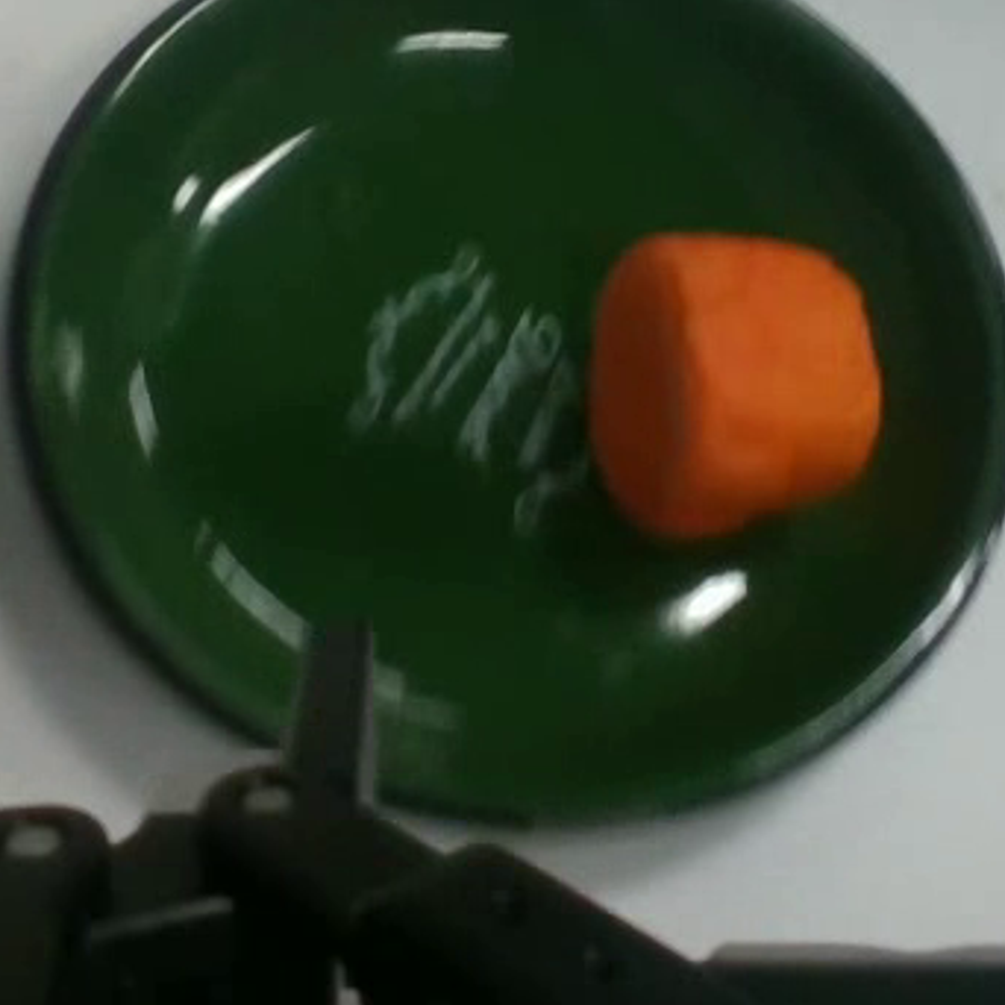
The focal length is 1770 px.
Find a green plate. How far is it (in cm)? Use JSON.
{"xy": [263, 148], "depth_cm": 42.4}
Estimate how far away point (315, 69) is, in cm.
43.1
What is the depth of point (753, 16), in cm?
43.7
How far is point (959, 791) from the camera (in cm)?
38.5
